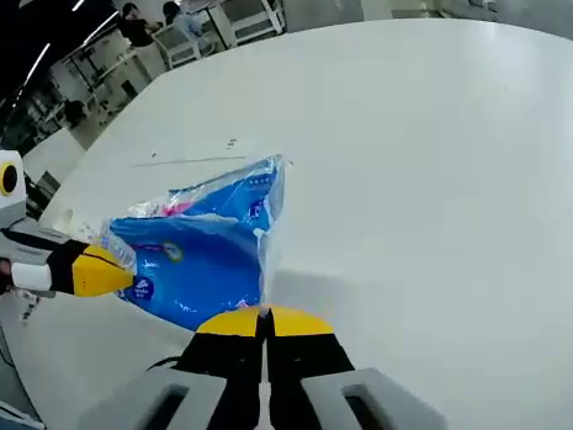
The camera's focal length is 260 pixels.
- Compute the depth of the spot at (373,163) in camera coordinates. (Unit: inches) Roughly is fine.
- 12in.
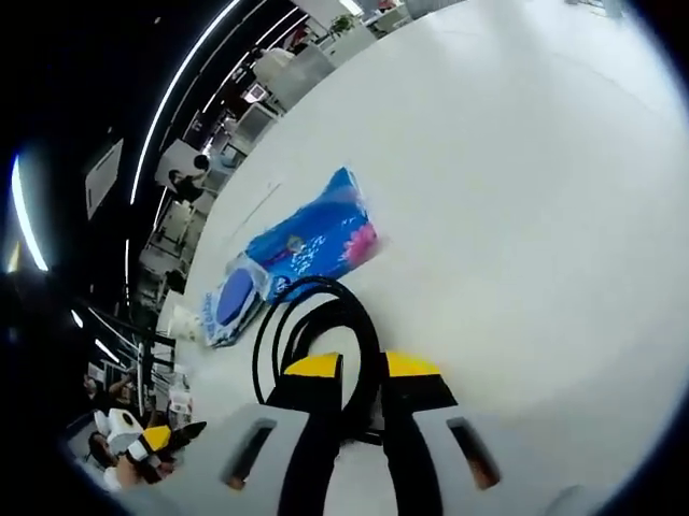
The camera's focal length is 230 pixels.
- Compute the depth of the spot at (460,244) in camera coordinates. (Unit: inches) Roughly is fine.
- 5in.
